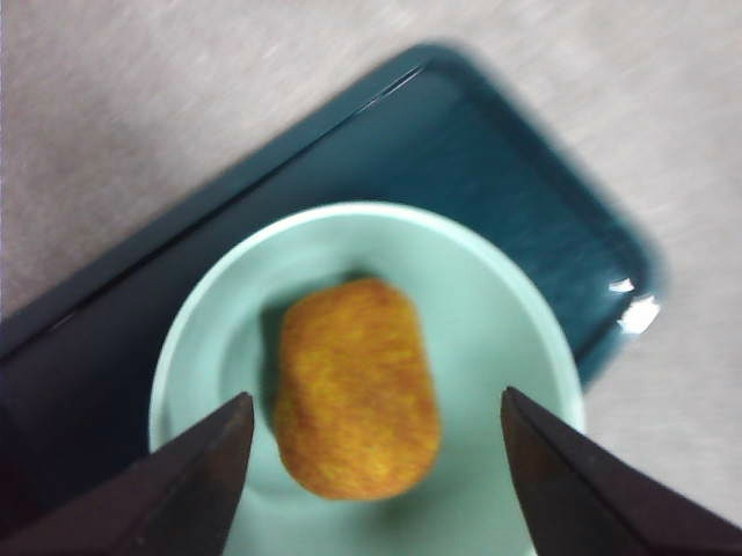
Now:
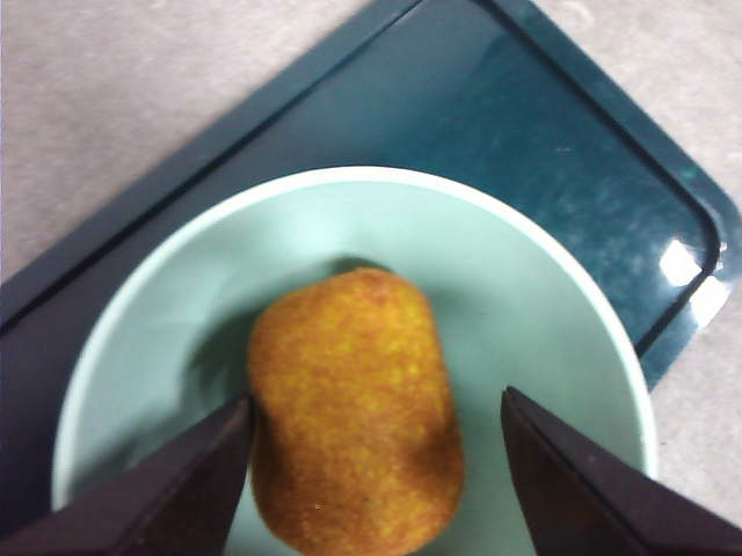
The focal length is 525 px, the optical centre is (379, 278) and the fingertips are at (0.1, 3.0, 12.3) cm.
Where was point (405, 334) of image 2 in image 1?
[401, 326]
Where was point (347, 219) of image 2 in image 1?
[356, 241]
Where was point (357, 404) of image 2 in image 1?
[366, 375]
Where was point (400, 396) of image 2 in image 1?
[397, 371]
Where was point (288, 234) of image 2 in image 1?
[311, 251]
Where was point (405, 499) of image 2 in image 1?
[398, 449]
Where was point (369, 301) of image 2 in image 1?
[375, 301]
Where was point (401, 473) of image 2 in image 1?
[396, 428]
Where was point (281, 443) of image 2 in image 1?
[307, 401]
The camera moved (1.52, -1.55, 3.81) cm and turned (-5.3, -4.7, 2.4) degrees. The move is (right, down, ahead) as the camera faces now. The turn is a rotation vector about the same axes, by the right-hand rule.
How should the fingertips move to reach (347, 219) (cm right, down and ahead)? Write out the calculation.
Match in image 1: (356, 241)
Lens distortion: small
Corrected for the turn = (356, 241) rotated by (5.3, 4.7, -2.4) degrees = (397, 192)
Disparity in x = 397 - 347 = 50 px
Pixels from centre = 397 - 379 = 18 px
Depth = (focal length * move right - pixels from centre * move ahead) / disparity = (525 * 1.52 - 18 * 3.81) / 50 = (798 - 68.58) / 50 = 729.42 / 50 = 14.6 cm
Right of the camera = (x - centre x) * depth / focal length = (347 - 379) * 14.6 / 525 = -0.9 cm
Down from the camera = (y - centre y) * depth / focal length = (219 - 278) * 14.6 / 525 = -1.6 cm
From the fingertips = (right, down, depth) - fingertips = (-0.9, -1.6, 14.6) - (0.1, 3.0, 12.3) = (-1.0, -4.6, 2.3) cm
Between the fingers? no
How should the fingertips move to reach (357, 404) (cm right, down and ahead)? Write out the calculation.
Match in image 1: (366, 375)
Lens distortion: small
Corrected for the turn = (366, 375) rotated by (5.3, 4.7, -2.4) degrees = (412, 325)
Disparity in y = 325 - 404 = -79 px
Pixels from centre = 325 - 278 = 47 px
Depth = (focal length * move down - pixels from centre * move ahead) / disparity = (525 * (-1.55) - 47 * 3.81) / (-79) = (-813.75 - 179.07) / (-79) = -992.82 / (-79) = 12.6 cm
Right of the camera = (x - centre x) * depth / focal length = (357 - 379) * 12.6 / 525 = -0.5 cm
Down from the camera = (y - centre y) * depth / focal length = (404 - 278) * 12.6 / 525 = 3.0 cm
From the fingertips = (right, down, depth) - fingertips = (-0.5, 3.0, 12.6) - (0.1, 3.0, 12.3) = (-0.6, 0.0, 0.3) cm
Between the fingers? yes
